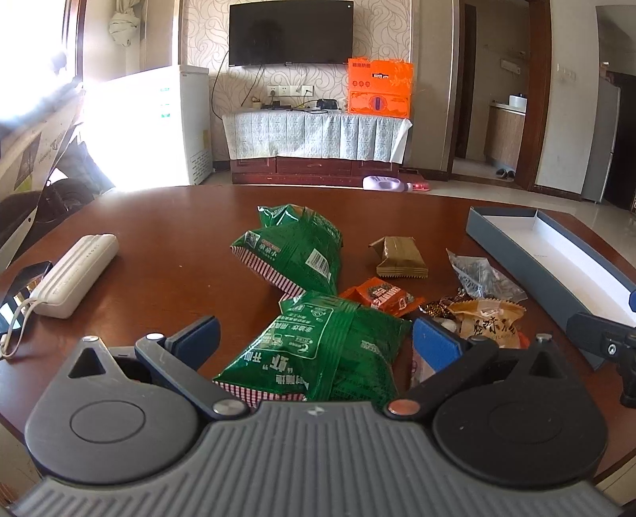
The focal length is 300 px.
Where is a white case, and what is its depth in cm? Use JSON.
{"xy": [76, 275], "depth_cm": 32.5}
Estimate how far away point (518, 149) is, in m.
2.766
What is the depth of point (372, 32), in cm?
193.0
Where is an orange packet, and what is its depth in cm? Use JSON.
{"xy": [382, 296], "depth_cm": 30.7}
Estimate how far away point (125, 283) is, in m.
0.362
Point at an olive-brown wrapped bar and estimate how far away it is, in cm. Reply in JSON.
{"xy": [400, 257], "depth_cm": 37.4}
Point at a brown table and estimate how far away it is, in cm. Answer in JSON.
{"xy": [167, 247], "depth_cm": 45.0}
